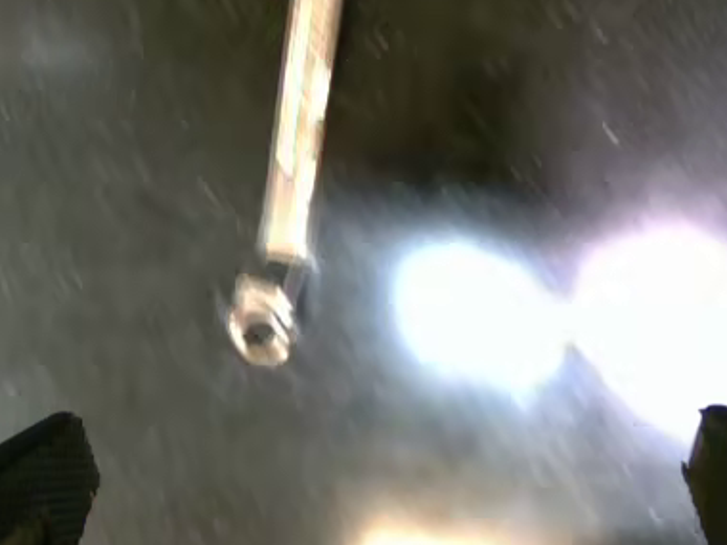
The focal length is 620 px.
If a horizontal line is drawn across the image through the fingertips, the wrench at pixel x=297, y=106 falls above it.
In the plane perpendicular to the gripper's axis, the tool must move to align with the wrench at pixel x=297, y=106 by 3.1 centimeters left and 2.2 centimeters up.
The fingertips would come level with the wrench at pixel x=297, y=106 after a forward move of 11.3 centimeters.
